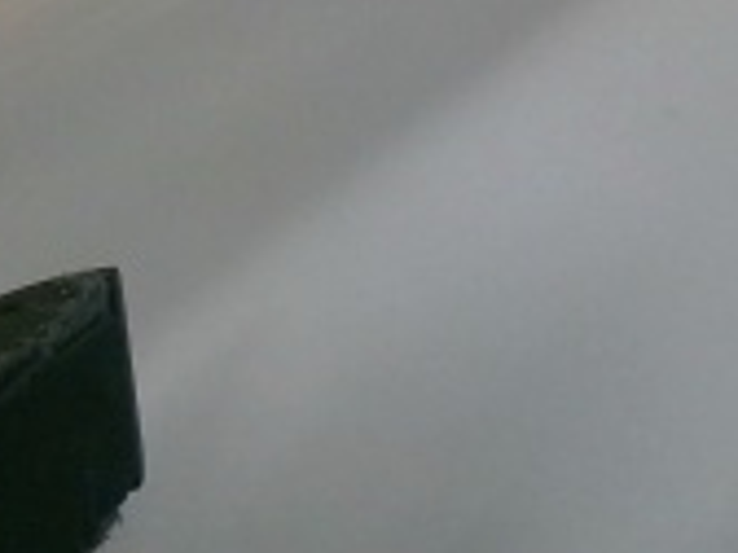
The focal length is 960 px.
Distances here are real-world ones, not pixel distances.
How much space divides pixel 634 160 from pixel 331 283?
64mm

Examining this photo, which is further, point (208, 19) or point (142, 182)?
point (208, 19)

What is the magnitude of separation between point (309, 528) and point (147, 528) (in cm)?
2.3

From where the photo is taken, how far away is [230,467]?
15.1cm

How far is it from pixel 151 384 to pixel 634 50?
122 millimetres

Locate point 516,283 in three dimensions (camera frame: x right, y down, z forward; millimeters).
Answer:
(26, 1, 167)

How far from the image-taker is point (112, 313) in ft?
0.303

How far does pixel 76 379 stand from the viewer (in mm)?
86

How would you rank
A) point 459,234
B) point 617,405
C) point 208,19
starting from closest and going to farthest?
point 617,405 < point 459,234 < point 208,19

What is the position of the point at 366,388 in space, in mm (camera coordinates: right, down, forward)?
(0, 18, 157)

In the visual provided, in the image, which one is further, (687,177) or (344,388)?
(687,177)

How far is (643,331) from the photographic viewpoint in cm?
15.8

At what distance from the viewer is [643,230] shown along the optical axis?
0.172 m

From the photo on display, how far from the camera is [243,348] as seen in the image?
16.5 centimetres

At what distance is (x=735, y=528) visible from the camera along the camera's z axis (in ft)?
0.445

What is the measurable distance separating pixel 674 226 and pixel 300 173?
7.2 centimetres

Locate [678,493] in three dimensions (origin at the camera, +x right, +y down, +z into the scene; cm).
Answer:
(4.7, 3.3, 14.0)

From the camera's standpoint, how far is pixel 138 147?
19.6 cm

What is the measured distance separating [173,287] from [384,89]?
0.062 metres

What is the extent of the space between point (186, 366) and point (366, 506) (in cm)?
4.0

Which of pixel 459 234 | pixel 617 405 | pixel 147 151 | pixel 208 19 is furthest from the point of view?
pixel 208 19

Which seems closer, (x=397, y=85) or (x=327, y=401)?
(x=327, y=401)

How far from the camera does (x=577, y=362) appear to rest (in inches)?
6.14
